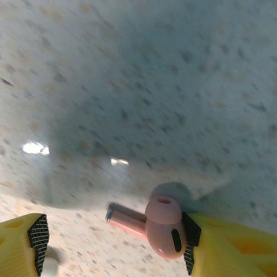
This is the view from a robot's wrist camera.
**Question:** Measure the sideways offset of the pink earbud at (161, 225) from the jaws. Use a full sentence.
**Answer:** Measured left/right from the fingertips, the pink earbud at (161, 225) sits 0.018 meters to the right.

